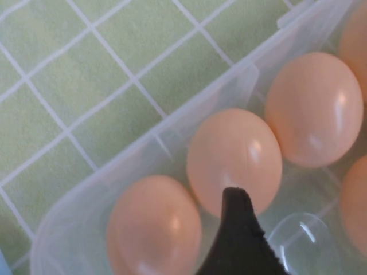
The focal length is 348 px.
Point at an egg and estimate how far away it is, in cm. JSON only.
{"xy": [234, 160], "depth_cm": 14.2}
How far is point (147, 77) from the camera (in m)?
0.195
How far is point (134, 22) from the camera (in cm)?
20.2
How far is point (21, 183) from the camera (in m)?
0.192
